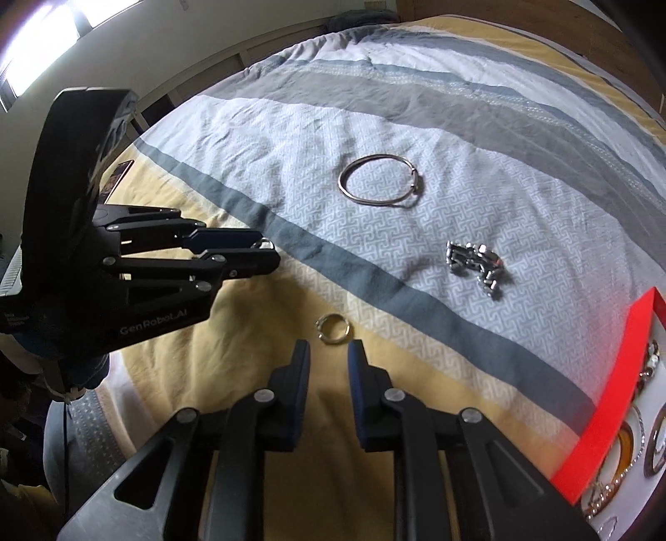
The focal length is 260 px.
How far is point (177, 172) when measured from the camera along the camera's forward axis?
27.8 cm

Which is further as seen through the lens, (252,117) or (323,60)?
(323,60)

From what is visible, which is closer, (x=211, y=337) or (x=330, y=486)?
(x=330, y=486)

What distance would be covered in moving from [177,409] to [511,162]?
0.351 meters

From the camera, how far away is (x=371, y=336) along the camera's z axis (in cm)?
14.2

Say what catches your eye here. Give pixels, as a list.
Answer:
- small gold-toned ring [333,328]
- red-rimmed jewelry box [605,395]

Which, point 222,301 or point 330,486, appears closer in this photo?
point 330,486

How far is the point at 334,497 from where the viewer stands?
0.098 metres

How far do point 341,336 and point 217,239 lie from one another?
10.1 centimetres

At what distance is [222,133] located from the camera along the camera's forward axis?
305 millimetres

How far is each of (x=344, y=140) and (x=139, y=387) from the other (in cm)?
30.3

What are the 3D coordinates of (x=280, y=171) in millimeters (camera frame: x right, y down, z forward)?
(-48, -107, 232)

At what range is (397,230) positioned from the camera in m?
0.171

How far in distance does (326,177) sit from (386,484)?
0.754 ft

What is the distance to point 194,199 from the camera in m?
0.238

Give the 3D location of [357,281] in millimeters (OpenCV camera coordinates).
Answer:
(18, 1, 161)

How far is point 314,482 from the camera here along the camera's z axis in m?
0.103

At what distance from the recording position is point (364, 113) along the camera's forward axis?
0.868 ft
